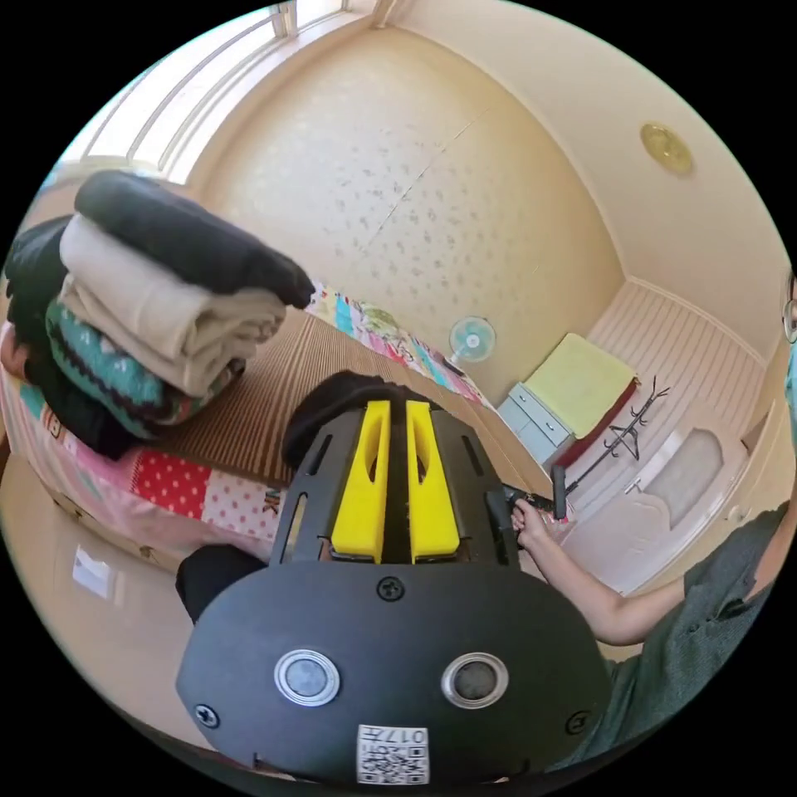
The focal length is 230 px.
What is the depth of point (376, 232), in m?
1.46
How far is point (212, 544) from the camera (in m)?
0.18
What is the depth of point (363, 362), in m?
0.90
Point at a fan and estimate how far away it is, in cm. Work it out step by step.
Location: (471, 339)
Endpoints: (471, 362), (473, 316)
Size in the image = √((473 - 471)² + (362 - 316)²) = 46 px
Real size ≈ 38.1 cm
Distance from the camera = focal length × real size / size in the image = 230 × 38.1 / 46 = 190.5 cm
